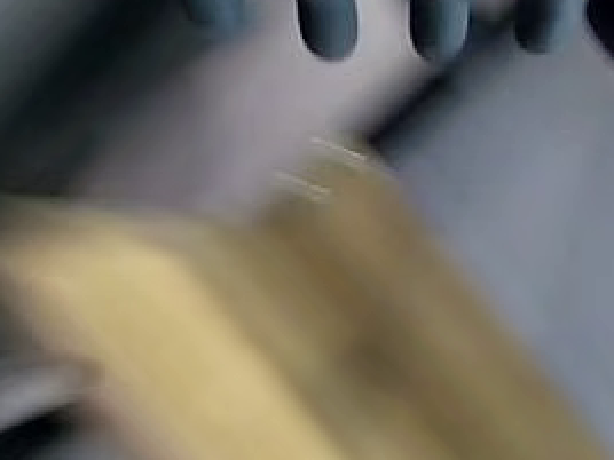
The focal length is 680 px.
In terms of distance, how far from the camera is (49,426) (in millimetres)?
222

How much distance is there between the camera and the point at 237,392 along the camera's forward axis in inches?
5.43

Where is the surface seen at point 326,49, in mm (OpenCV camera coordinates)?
(5, -39, 153)

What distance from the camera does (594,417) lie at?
0.821ft

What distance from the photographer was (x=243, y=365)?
0.469ft

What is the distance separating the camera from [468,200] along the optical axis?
10.52 inches

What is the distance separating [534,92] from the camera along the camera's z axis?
0.260m

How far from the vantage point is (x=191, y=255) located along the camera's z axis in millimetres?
158

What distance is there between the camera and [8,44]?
12.56 inches

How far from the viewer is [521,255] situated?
0.261 metres

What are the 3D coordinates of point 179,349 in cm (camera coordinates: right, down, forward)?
(-2.4, 2.3, 13.7)

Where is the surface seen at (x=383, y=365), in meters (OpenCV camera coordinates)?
(0.025, 0.044, 0.221)
